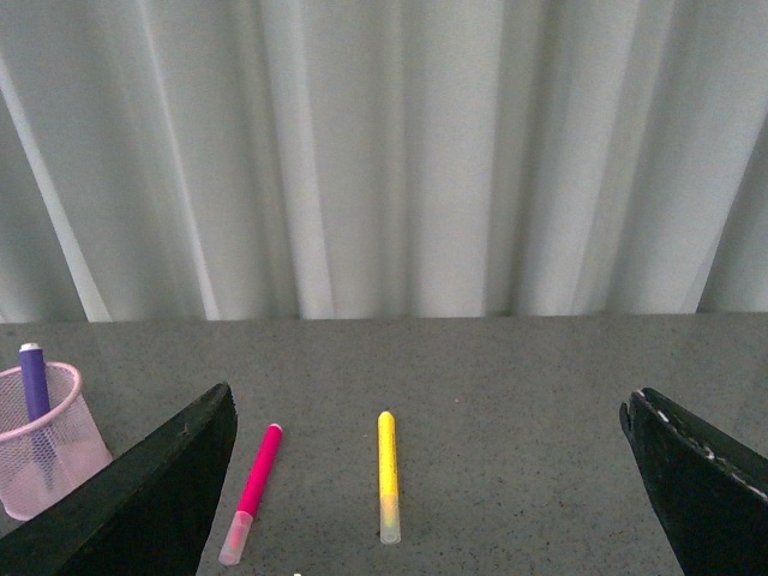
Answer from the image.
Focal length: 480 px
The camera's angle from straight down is 62 deg.
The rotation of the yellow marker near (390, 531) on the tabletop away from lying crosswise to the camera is 89 deg.
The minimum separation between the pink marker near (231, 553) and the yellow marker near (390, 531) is 89mm.
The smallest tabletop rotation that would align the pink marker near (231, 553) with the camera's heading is 6 deg.
